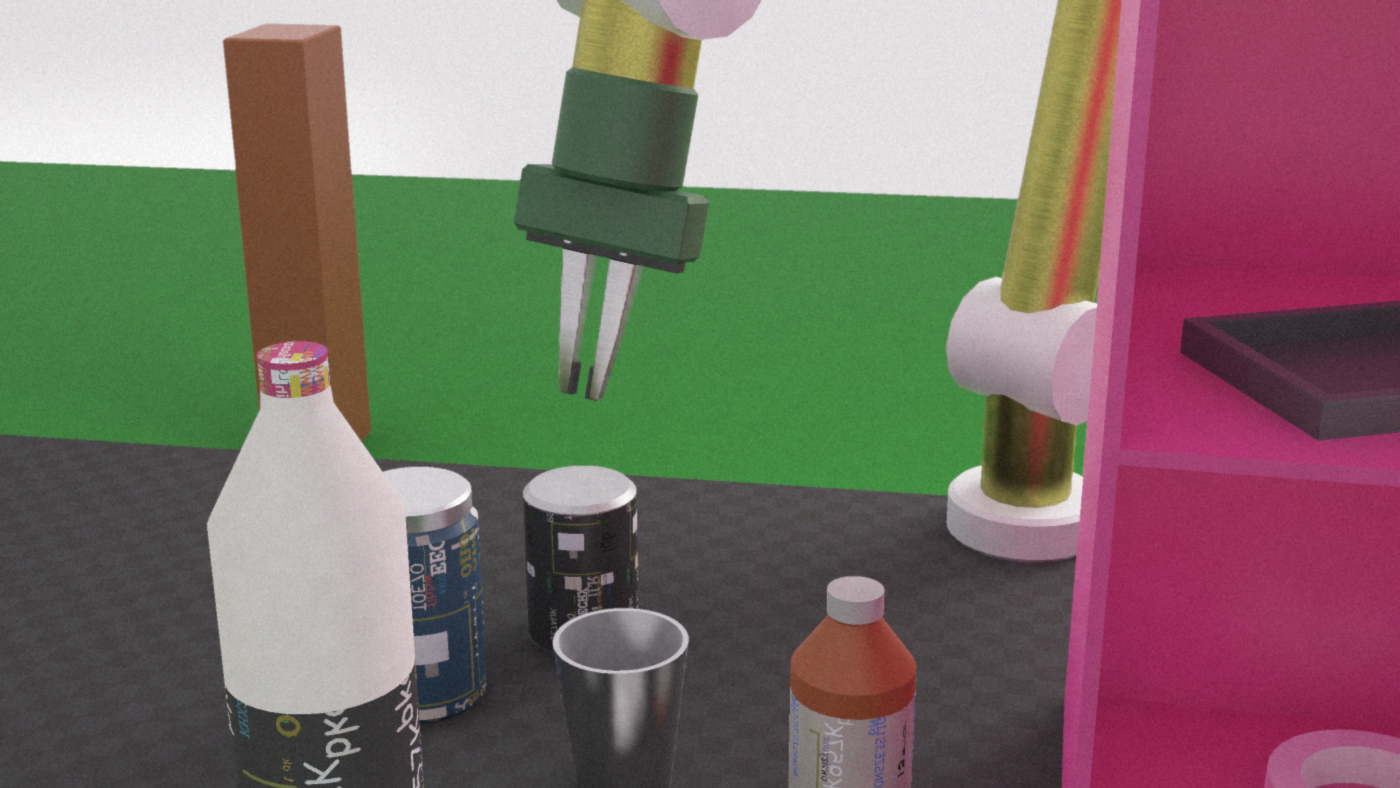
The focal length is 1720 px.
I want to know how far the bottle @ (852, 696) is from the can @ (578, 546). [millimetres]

Looks like 268 millimetres.

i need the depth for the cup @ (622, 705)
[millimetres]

Roughly 925 millimetres from the viewpoint.

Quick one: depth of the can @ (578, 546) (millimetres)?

About 1097 millimetres.

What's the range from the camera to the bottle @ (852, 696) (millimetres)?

888 millimetres, roughly.

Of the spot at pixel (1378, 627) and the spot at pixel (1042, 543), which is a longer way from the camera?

The spot at pixel (1042, 543) lies farther out.

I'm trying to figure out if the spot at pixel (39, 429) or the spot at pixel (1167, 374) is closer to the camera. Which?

The closer one is the spot at pixel (1167, 374).

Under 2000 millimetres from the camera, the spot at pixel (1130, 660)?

Yep

